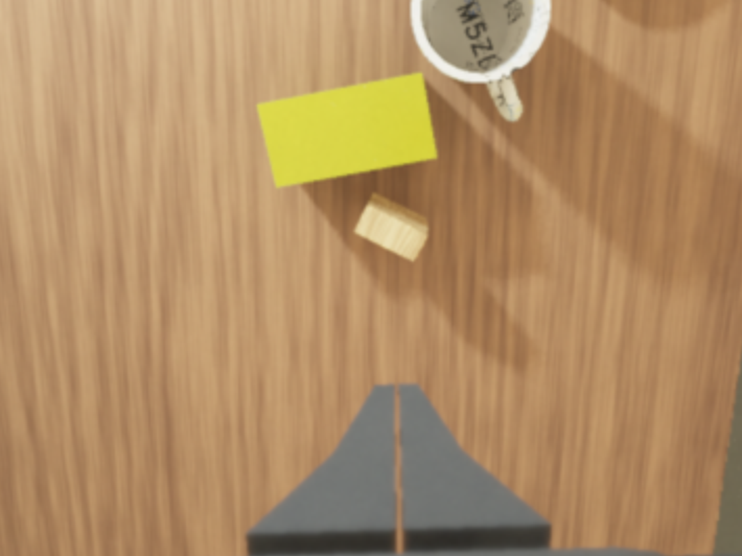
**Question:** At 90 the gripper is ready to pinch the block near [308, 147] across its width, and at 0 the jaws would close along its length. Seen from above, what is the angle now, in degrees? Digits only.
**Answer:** 10

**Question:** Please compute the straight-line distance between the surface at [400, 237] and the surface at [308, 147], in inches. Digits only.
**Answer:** 3.4

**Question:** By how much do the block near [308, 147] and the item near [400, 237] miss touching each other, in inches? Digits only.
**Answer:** 0.9

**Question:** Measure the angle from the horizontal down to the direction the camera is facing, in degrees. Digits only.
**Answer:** 74

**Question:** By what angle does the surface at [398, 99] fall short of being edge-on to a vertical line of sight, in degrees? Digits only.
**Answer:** 90

